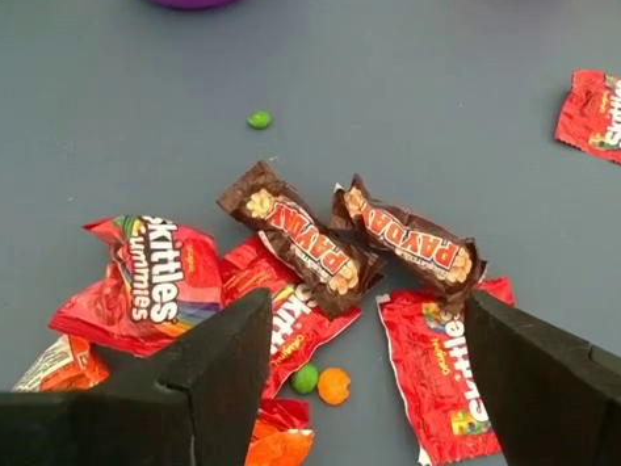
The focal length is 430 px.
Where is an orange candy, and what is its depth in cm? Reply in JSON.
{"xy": [334, 381], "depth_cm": 20.1}
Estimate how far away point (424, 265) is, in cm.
21.3
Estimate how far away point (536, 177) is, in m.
0.281
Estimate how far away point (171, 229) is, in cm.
21.3
